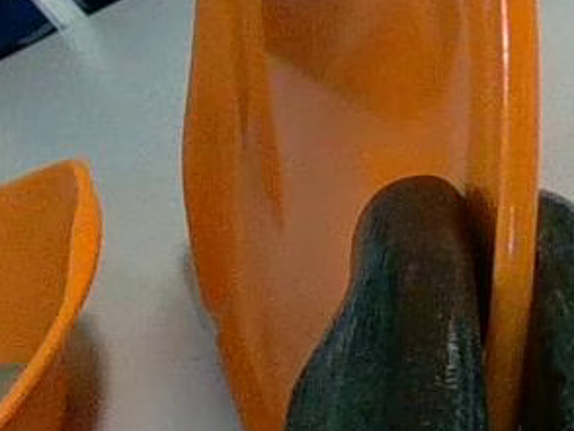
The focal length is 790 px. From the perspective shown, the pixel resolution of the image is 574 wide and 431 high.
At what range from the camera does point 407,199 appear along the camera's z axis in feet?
0.26

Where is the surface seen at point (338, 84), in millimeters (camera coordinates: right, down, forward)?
(10, -24, 146)

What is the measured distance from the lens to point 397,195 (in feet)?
0.27

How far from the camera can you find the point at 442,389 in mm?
61

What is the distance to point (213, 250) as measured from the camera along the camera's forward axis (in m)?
0.27

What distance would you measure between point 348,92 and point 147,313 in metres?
0.18

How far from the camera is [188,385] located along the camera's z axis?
0.26 meters

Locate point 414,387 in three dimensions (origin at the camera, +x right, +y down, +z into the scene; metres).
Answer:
(0.010, 0.013, 0.061)

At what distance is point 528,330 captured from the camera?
2.71 inches

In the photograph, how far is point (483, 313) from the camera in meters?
0.07

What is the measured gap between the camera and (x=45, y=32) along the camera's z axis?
0.79m

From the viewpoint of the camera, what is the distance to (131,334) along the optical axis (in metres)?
0.30

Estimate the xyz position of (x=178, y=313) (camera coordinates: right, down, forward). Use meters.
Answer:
(-0.038, 0.035, 0.296)
